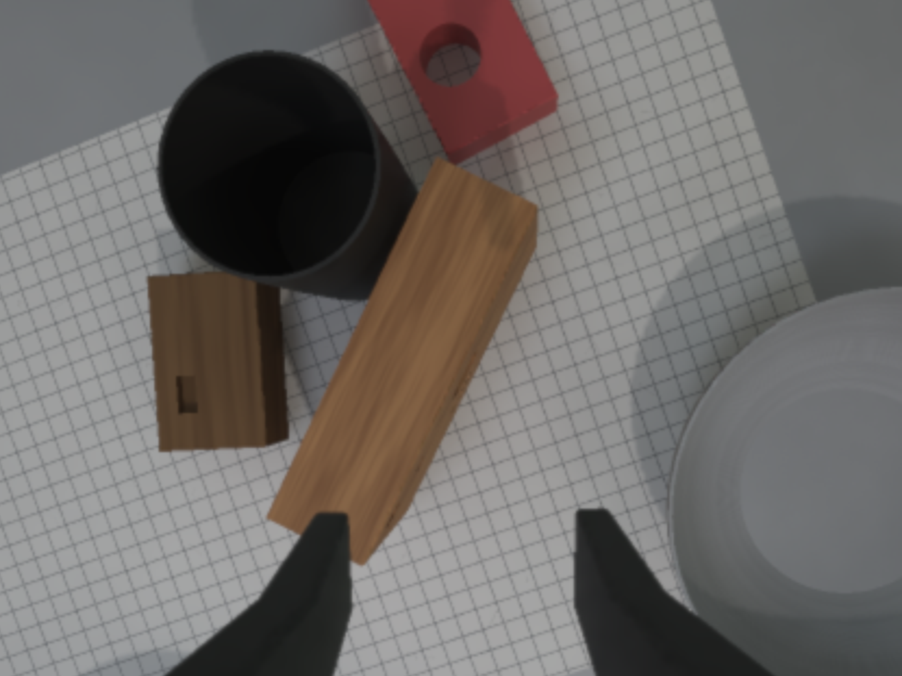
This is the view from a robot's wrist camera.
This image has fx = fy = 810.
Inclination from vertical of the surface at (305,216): 90 degrees
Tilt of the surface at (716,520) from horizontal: 36 degrees
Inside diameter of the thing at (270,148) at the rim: 5.5 cm
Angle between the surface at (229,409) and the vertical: 90 degrees
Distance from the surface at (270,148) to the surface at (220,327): 6.2 cm
